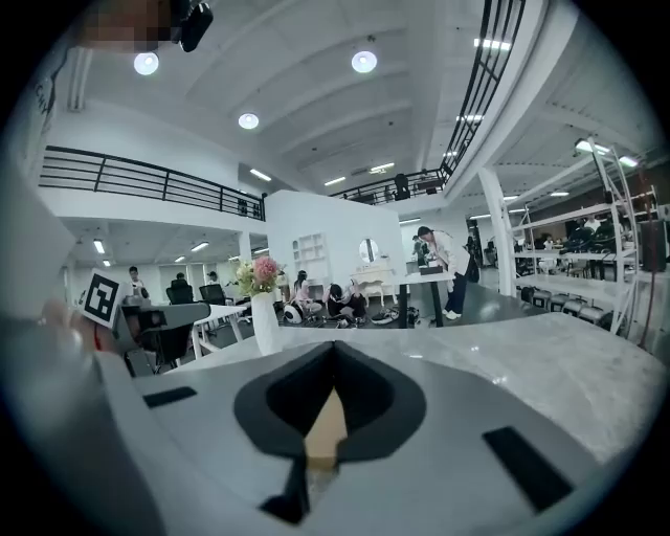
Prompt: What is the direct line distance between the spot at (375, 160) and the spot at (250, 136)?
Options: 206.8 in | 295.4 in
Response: 206.8 in

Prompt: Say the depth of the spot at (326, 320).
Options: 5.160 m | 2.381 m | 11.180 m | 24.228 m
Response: 2.381 m

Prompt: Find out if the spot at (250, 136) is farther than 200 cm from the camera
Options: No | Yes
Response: Yes

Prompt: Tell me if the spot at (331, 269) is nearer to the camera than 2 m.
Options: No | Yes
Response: No

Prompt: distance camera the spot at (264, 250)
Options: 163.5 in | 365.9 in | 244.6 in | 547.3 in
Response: 244.6 in

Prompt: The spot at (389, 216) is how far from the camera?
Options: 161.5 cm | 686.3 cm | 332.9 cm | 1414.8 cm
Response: 332.9 cm

